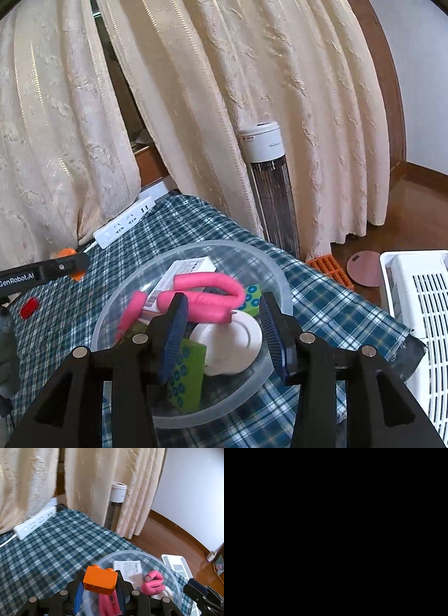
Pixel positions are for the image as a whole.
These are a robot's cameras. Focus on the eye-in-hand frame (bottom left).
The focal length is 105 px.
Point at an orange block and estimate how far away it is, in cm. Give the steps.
Pixel: (100, 582)
Edge pixels: (84, 576), (116, 583)
Span in pixels = √((116 − 84)² + (583 − 576)²) = 33 px
True span ≈ 3.2 cm
Depth = focal length × true span ÷ span in pixels = 105 × 3.2 ÷ 33 = 10.2 cm
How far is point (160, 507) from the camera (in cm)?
201.8
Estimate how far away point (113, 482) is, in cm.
48.8
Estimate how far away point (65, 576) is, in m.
0.22
